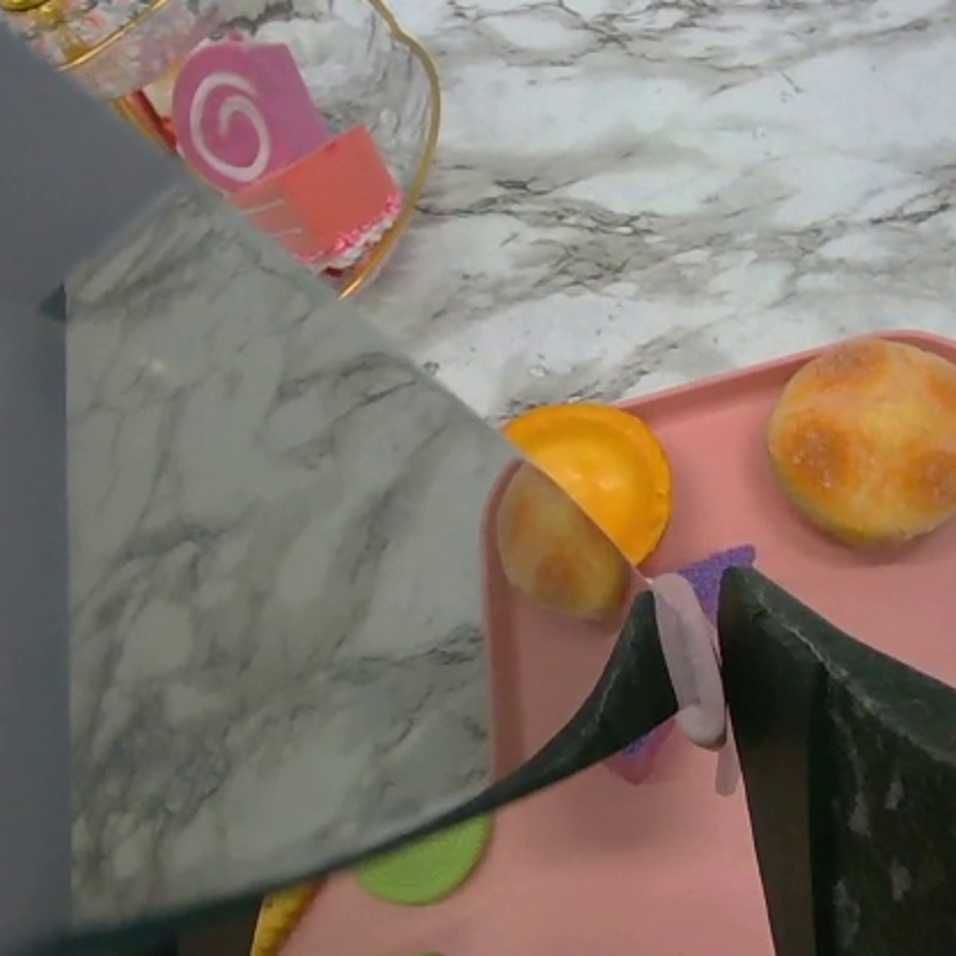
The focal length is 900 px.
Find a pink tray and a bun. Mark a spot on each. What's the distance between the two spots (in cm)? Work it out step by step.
Pink tray: pixel (610, 902), depth ≈ 25.0 cm
Bun: pixel (881, 434), depth ≈ 26.1 cm
Offset in the image plane ≈ 15.3 cm
Depth offset = 26.1 − 25.0 = 1.1 cm
Straight-line distance = √(offset in the image plane² + depth offset²) = √(15.3² + 1.1²) = 15.3 cm
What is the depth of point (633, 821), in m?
0.258
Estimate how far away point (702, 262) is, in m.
0.344
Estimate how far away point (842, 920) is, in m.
0.083
